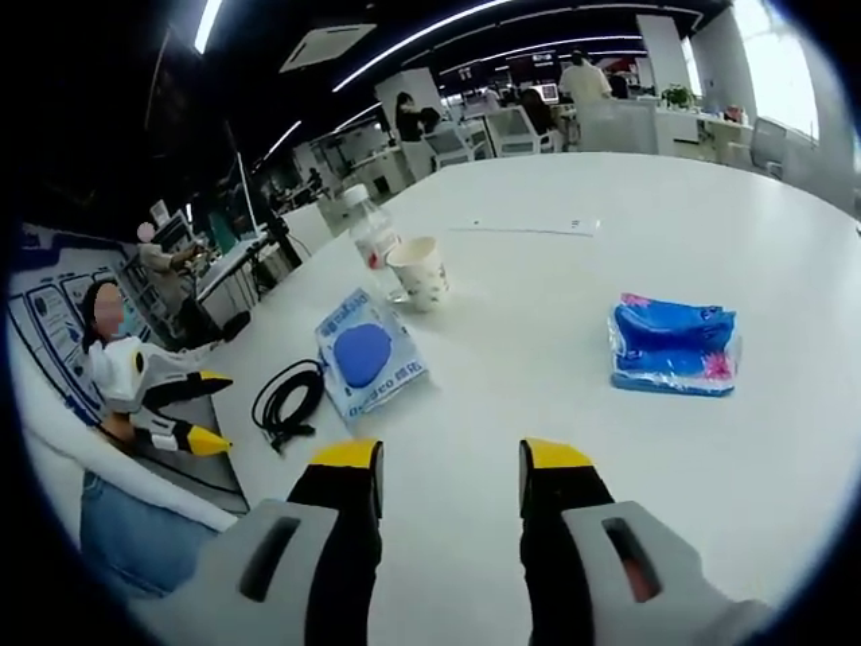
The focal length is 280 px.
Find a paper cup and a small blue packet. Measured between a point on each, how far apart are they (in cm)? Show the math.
Paper cup: at (417, 272), depth: about 32.8 cm
Small blue packet: at (369, 353), depth: about 33.4 cm
Offset across the image: about 11.3 cm
Depth offset = 33.4 - 32.8 = 0.6 cm
Straight-line distance = sqrt(offset across the image^2 + depth offset^2) = sqrt(11.3^2 + 0.6^2) = 11.3 cm
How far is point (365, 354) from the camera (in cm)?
33.5
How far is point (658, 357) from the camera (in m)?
0.200
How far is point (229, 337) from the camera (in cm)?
57.1
